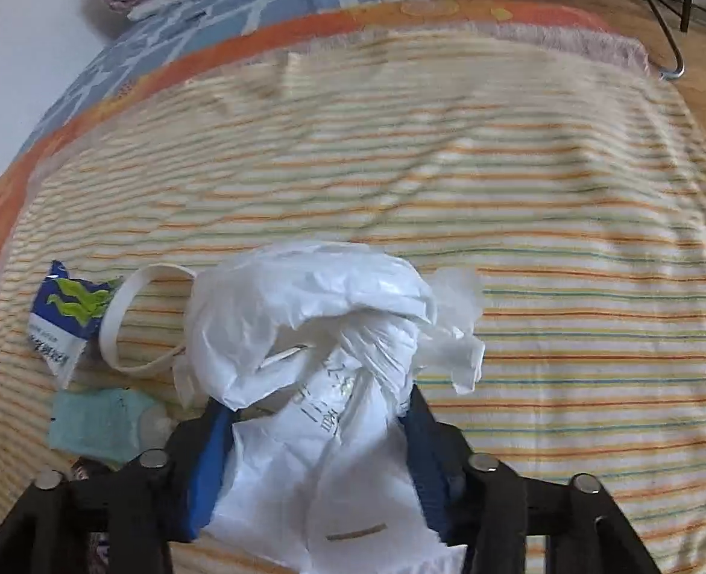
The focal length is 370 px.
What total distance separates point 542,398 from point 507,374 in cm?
1.7

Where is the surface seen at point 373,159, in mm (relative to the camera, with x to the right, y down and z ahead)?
(11, -66, 184)

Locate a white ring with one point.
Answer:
[129,319]

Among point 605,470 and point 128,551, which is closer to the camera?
point 128,551

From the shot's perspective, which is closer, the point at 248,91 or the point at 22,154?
the point at 248,91

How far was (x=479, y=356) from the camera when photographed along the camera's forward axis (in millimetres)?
114

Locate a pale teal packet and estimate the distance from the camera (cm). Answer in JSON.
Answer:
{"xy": [100, 422], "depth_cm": 14.2}

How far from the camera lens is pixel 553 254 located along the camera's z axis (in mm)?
141

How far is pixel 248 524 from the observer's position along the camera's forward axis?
9.2 centimetres

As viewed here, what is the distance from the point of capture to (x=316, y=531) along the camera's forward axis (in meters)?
0.094

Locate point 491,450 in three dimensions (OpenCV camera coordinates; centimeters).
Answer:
(5.0, 5.7, 11.6)

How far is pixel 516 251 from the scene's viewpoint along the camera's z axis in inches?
5.72

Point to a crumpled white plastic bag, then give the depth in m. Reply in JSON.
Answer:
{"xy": [311, 330], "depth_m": 0.100}

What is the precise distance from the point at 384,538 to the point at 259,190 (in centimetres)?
17.3

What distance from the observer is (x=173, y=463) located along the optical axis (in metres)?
0.070

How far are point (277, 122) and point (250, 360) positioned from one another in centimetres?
17.9

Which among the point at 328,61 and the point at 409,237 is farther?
the point at 328,61

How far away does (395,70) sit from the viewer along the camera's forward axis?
218 mm

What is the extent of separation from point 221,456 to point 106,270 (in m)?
0.169

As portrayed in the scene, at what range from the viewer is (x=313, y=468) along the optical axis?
98 mm
